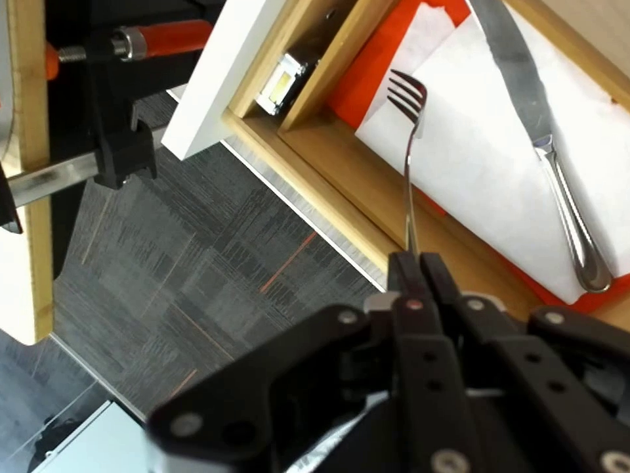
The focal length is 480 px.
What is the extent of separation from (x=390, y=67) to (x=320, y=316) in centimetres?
25.1

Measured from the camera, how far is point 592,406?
0.267ft

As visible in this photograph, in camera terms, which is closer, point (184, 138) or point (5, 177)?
point (5, 177)

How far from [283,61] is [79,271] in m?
2.048

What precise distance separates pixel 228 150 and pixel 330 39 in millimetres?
1176

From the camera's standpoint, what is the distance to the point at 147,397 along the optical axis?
231.2 centimetres

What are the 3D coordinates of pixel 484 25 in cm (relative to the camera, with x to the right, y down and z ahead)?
(10.2, -12.6, 28.5)

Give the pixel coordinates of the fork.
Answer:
(407,165)

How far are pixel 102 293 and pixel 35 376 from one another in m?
0.929

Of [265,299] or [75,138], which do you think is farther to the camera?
[265,299]

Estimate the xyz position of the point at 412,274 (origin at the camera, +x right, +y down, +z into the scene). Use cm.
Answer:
(3.0, 1.2, 14.9)

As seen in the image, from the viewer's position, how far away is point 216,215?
1603 mm

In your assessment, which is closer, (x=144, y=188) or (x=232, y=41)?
(x=232, y=41)

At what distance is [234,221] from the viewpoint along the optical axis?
158.2cm

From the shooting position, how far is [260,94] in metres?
0.312

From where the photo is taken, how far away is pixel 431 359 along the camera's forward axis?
0.096 metres

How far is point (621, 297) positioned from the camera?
31.8 cm

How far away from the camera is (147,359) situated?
2164 millimetres
